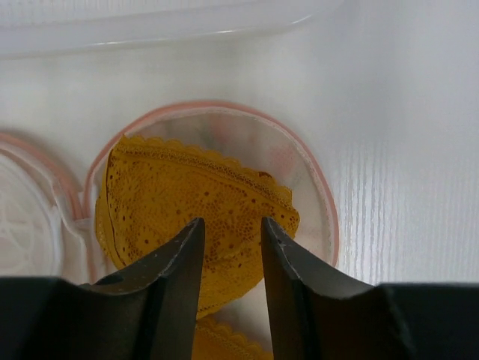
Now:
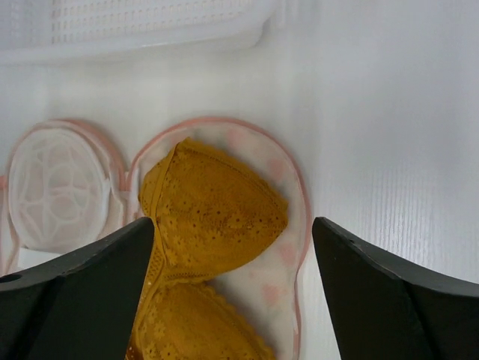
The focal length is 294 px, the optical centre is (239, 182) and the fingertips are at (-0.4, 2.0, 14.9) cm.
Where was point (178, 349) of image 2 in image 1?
out of view
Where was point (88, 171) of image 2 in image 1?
[25, 199]
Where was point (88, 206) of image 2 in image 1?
[34, 246]
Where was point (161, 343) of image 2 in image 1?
out of view
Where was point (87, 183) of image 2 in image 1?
[27, 215]
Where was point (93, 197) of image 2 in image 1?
[38, 233]
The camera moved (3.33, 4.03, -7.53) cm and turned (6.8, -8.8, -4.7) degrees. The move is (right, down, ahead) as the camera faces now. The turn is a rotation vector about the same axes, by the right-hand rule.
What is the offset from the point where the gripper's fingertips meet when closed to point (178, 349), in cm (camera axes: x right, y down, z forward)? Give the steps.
In image 1: out of view, so can't triangulate
Estimated depth ~ 26.8 cm
Right of the camera ~ -5.6 cm
Down from the camera ~ 15.4 cm
Offset = (right, down, depth) - fingertips = (-5.6, 15.4, 26.8) - (-0.4, 2.0, 14.9) = (-5.2, 13.4, 11.9) cm
Between the fingers? no
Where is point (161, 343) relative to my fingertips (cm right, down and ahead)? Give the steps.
In image 1: out of view, so can't triangulate
Estimated depth ~ 27.5 cm
Right of the camera ~ -7.4 cm
Down from the camera ~ 15.2 cm
Offset = (right, down, depth) - fingertips = (-7.4, 15.2, 27.5) - (-0.4, 2.0, 14.9) = (-7.0, 13.2, 12.6) cm
Between the fingers? no
